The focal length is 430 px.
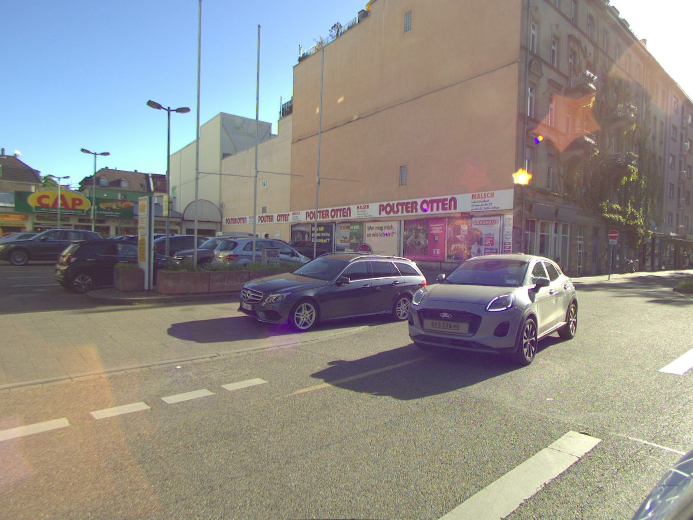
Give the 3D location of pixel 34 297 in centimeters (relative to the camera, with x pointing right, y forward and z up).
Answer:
(-759, 1032, -89)

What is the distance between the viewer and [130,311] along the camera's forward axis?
30.0 feet

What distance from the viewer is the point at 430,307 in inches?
253

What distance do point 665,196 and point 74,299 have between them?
49293mm

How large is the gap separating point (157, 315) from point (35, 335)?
7.61ft

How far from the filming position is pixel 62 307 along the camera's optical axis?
943cm

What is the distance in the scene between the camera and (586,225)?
29.7m

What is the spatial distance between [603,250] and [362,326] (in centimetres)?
2900

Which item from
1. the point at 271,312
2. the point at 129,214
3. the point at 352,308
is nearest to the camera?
the point at 271,312

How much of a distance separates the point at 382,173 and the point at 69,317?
25.0 metres

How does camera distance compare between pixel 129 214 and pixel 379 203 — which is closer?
pixel 379 203

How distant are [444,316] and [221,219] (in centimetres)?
5581

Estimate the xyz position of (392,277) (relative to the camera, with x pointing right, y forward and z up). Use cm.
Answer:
(108, 1010, -38)

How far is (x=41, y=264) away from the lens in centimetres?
1927

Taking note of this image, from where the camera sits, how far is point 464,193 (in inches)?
985

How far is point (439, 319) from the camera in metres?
6.26

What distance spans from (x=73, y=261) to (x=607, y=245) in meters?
33.0

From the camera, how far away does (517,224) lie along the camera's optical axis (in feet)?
73.6

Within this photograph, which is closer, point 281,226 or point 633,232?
point 633,232

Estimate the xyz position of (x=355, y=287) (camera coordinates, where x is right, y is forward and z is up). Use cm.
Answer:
(19, 929, -57)

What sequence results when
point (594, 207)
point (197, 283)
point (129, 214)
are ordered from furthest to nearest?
point (129, 214)
point (594, 207)
point (197, 283)

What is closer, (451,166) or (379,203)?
(451,166)

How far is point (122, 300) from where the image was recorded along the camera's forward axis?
10.1 metres
